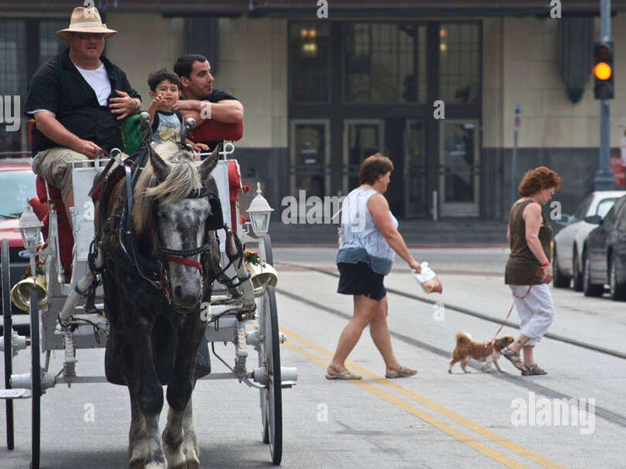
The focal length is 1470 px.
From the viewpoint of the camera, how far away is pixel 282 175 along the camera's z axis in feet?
139

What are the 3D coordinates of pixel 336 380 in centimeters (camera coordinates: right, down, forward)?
(20, 126, 1261)

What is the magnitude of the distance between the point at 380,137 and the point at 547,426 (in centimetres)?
3278

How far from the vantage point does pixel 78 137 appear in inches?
334

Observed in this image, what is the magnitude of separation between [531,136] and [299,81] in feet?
22.5

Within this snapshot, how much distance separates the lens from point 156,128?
8278 mm

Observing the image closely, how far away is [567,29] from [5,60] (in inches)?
626

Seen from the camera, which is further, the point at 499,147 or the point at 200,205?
the point at 499,147

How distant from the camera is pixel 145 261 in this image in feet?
23.7

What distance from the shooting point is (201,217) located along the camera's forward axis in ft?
23.0

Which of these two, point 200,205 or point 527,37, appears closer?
point 200,205

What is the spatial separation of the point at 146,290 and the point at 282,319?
35.7 ft

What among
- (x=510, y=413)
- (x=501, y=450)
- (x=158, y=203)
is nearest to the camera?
(x=158, y=203)

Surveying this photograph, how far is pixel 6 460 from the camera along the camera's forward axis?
28.7ft

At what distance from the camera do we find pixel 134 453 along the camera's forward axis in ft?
25.8

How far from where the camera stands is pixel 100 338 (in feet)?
27.6

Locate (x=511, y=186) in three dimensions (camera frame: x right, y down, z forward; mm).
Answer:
(5652, -1363, 41912)

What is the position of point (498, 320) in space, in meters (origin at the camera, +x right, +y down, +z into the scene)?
(2.28, 1.06, 18.05)

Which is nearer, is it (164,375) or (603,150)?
(164,375)

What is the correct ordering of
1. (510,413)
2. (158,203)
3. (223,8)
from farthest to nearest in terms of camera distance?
(223,8)
(510,413)
(158,203)

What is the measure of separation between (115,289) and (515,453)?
2846mm

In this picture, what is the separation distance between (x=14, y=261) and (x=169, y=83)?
8.12 m

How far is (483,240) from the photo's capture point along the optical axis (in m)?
39.7
